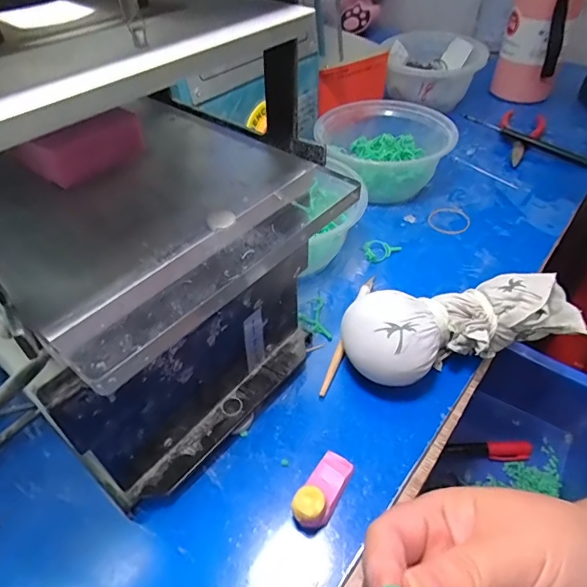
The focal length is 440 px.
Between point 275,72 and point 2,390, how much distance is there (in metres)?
0.16

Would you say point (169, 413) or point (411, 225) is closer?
point (169, 413)

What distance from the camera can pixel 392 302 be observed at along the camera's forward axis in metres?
0.29

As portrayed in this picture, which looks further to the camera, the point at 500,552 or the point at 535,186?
the point at 535,186

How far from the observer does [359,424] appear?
27.9 centimetres

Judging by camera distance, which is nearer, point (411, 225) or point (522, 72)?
point (411, 225)

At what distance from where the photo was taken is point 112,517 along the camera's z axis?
0.800ft

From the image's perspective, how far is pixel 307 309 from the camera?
0.35 meters

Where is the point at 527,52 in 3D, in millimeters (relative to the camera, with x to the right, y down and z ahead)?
(296, -305, 557)

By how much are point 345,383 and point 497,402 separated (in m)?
0.22

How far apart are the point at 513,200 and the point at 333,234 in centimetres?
22.2

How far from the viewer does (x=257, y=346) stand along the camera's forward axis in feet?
0.92

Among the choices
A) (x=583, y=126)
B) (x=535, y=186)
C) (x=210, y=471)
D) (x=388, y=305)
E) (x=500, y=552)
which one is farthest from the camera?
(x=583, y=126)

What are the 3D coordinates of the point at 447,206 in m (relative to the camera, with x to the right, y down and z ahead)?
(0.154, -0.087, 0.440)

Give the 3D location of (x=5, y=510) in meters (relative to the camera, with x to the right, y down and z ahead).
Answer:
(-0.162, 0.122, 0.247)

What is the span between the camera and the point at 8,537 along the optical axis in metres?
0.24

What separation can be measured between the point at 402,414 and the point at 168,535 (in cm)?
15.4

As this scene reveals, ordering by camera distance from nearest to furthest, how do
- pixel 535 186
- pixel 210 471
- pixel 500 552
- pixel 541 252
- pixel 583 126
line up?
pixel 500 552, pixel 210 471, pixel 541 252, pixel 535 186, pixel 583 126

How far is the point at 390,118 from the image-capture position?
1.552 ft

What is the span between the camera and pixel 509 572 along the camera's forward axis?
6.22 inches

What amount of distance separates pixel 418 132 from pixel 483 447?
32.2 cm

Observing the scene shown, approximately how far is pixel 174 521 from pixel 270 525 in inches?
2.10

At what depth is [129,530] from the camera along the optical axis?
239 millimetres
